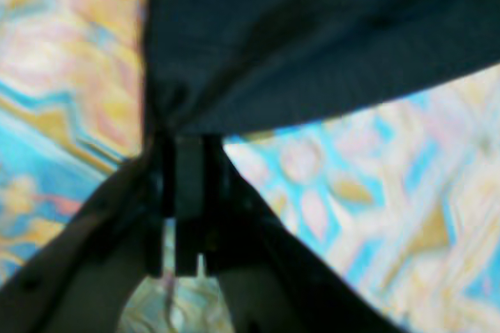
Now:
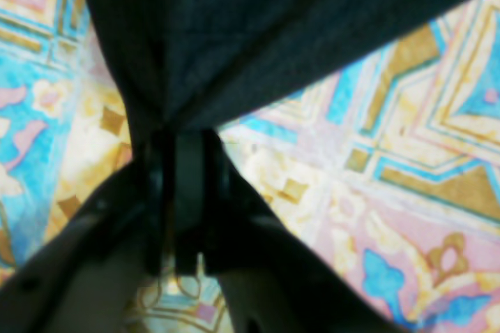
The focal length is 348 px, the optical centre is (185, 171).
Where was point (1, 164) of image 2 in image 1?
hidden
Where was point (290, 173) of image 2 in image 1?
hidden
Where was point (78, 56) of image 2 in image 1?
hidden
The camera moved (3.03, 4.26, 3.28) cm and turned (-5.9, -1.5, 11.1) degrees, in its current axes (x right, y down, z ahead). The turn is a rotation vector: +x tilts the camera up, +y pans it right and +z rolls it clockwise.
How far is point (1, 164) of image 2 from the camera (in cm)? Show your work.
In image 1: hidden, so can't triangulate
Estimated depth: about 12.5 cm
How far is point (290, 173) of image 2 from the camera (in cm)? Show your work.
In image 1: hidden, so can't triangulate
Estimated depth: about 12.5 cm
